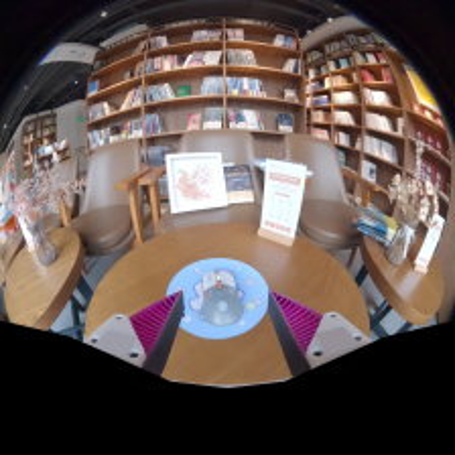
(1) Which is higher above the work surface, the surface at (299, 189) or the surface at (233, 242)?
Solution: the surface at (299, 189)
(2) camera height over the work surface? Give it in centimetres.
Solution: 28.2 cm
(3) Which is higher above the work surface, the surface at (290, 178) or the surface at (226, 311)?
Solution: the surface at (290, 178)
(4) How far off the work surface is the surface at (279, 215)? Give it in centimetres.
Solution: 7.1 cm
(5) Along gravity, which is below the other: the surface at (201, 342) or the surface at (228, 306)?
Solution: the surface at (201, 342)
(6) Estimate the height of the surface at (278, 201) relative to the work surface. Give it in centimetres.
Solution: 11.0 cm
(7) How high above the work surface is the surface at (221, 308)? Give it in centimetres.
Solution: 4.4 cm
